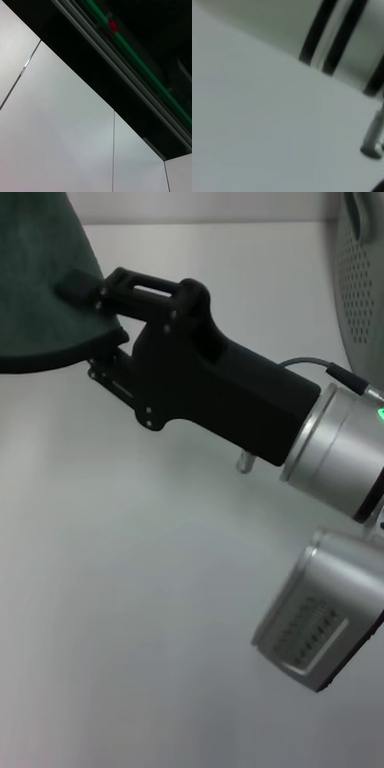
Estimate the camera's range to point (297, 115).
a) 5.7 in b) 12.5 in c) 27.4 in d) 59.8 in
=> c
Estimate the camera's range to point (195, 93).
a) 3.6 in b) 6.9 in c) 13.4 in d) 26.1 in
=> d
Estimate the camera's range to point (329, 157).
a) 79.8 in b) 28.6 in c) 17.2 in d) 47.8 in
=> b
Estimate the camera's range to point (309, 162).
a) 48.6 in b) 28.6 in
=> b
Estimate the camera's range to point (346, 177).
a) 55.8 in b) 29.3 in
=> b
